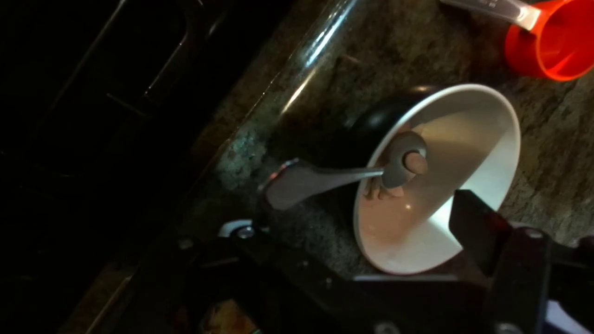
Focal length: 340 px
For this image, is point (393, 157) less than 48 cm away from the camera? Write 1 for yes and 0 for no.
1
Identify the one closer to the camera: point (429, 242) or the spoon @ (301, 185).
The spoon @ (301, 185)
hey which is further back, point (471, 172) or point (361, 242)
Point (471, 172)
